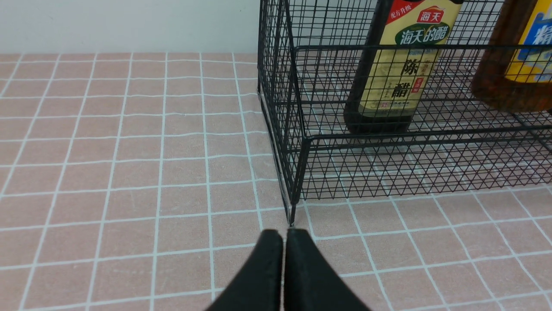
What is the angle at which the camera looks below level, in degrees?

44

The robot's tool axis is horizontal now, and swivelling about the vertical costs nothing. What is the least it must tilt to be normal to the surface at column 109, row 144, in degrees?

90

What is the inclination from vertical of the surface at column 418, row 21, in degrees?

2

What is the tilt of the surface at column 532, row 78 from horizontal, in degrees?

84

